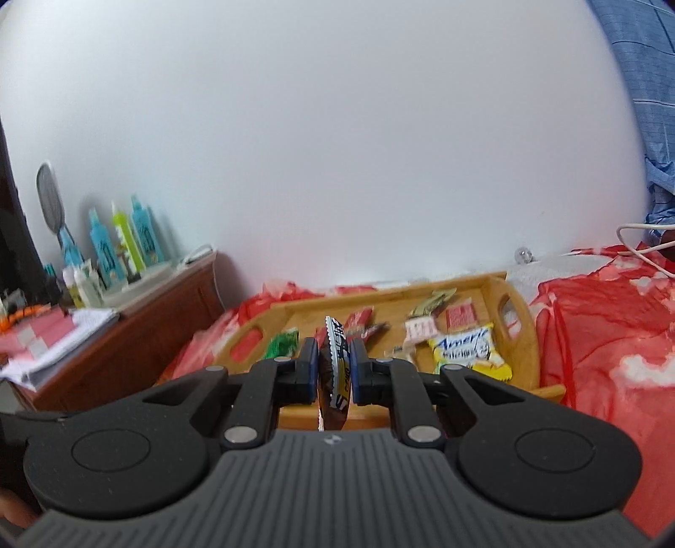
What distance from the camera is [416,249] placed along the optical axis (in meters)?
0.609

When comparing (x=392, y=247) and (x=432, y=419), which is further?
(x=392, y=247)

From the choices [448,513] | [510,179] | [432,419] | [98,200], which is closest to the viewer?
[448,513]

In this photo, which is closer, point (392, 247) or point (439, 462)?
point (439, 462)

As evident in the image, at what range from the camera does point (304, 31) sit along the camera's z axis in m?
0.481

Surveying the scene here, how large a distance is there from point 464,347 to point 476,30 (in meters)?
0.546

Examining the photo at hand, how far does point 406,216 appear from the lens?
0.589 meters

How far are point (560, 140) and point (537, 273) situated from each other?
262 millimetres

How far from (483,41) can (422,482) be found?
0.638 meters

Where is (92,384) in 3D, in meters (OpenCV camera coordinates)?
(-0.380, 0.171, 0.355)

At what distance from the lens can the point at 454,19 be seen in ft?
1.321

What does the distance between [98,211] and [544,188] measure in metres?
1.244

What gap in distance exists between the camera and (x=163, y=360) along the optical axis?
51.8 centimetres

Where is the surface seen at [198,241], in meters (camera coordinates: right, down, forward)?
(-0.356, -0.084, 0.744)

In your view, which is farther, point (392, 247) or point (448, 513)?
point (392, 247)

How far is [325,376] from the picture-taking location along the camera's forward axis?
4.97 inches

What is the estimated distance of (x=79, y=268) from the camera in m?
0.528

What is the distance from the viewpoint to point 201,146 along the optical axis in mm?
636

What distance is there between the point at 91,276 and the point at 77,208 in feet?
1.786

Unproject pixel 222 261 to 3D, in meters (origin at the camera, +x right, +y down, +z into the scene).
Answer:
(-0.289, -0.032, 0.748)

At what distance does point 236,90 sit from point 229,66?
6.5 cm

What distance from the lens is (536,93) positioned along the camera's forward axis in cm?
42.1

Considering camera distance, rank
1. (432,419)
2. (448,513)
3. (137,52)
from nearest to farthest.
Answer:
(448,513) < (432,419) < (137,52)
